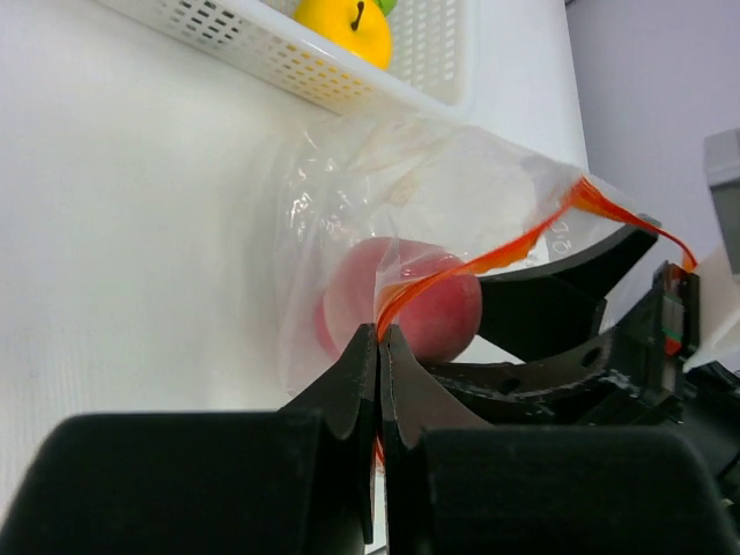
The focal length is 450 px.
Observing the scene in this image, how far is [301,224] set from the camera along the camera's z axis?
1.175 feet

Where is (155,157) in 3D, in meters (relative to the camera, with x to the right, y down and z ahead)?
(-0.145, -0.079, 0.295)

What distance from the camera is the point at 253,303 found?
32.4 centimetres

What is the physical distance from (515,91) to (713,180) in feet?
1.684

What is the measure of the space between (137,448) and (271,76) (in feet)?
1.161

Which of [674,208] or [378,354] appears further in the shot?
[674,208]

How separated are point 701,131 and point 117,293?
74.1 centimetres

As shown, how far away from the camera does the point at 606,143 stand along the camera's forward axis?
724 mm

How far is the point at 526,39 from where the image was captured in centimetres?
63.8

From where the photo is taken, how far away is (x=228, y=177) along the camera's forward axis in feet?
1.065

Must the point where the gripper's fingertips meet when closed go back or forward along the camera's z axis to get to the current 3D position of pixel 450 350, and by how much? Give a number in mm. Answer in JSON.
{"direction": "forward", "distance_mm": 55}

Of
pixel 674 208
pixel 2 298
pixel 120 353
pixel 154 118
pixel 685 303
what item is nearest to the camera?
pixel 685 303

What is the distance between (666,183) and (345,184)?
53.2 cm

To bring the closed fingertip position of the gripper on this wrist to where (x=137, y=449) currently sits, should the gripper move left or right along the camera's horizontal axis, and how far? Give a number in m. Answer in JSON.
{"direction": "left", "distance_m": 0.019}

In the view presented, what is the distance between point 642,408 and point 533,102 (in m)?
0.583

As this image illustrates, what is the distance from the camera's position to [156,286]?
0.284 metres

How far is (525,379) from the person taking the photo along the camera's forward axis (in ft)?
0.531

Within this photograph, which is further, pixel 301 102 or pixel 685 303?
pixel 301 102

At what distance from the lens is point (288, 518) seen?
0.031m

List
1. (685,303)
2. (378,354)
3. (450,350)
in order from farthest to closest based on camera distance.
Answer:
(450,350) → (685,303) → (378,354)

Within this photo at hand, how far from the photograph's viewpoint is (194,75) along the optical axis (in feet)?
1.048

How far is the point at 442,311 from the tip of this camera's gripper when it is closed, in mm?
57

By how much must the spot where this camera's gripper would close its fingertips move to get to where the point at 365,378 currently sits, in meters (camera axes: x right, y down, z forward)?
(-0.003, 0.002, -0.052)

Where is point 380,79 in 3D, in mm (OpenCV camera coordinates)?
(3, -129, 291)

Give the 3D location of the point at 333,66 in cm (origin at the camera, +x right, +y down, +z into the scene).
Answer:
(-2.6, -13.1, 27.7)

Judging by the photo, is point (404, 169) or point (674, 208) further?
point (674, 208)

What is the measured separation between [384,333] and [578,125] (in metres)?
0.702
